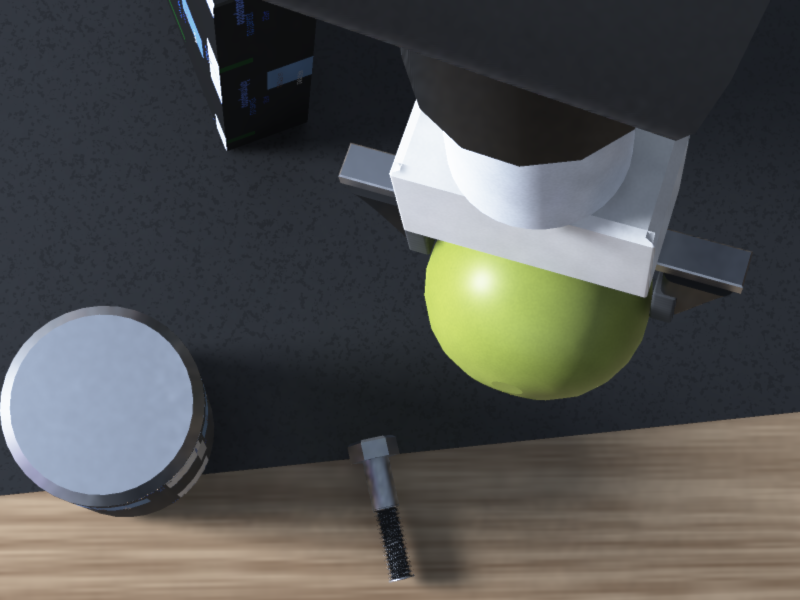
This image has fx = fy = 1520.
Less than 40 inches between the lens and the can at column 108, row 412? True or false?
true
Can you tell if the spot at column 314, row 370 is closer to the camera than the spot at column 159, row 354? True or false?
false
Could you check if the spot at column 412, row 478 is closer to the camera than 56 inches? True or false?
true
What is the direct line distance between the can at column 108, row 412 and the bolt at column 384, row 498, in inches?
5.7 inches or so.
Is the spot at column 416, row 118 nearer the camera than the bolt at column 384, row 498 is? True or false?
true
